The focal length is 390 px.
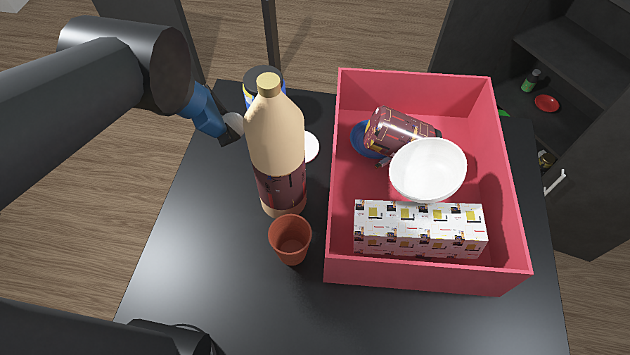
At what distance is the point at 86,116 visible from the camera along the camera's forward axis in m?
0.296

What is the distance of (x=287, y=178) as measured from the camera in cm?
61.1

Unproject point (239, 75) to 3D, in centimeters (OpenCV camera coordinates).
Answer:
(-43.6, -59.0, 223.1)

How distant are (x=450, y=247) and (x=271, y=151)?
0.327 meters

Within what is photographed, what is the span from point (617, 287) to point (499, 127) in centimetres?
138.3

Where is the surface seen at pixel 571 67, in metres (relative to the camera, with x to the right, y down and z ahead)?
(0.934, -0.401, 1.411)

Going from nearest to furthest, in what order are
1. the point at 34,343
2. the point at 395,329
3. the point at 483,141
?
the point at 34,343 → the point at 395,329 → the point at 483,141

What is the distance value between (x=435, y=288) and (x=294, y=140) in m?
0.344

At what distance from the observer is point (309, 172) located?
78.7 cm

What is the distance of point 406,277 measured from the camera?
612 mm

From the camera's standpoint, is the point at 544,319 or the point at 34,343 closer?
the point at 34,343

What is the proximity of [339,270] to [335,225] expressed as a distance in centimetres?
12.6

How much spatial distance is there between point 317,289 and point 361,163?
0.274 meters

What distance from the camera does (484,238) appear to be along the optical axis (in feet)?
1.966

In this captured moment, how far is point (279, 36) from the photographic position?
2414 millimetres

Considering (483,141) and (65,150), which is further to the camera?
(483,141)

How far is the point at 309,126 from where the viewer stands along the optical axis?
85.1cm

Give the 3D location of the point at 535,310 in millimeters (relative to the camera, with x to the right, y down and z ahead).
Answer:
(367, 222, 644)

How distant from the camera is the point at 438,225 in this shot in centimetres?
61.9

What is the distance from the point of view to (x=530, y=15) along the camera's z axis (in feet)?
4.774

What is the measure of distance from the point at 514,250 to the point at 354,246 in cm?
24.9

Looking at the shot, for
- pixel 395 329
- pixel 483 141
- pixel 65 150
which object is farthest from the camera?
pixel 483 141

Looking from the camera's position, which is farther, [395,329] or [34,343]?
[395,329]
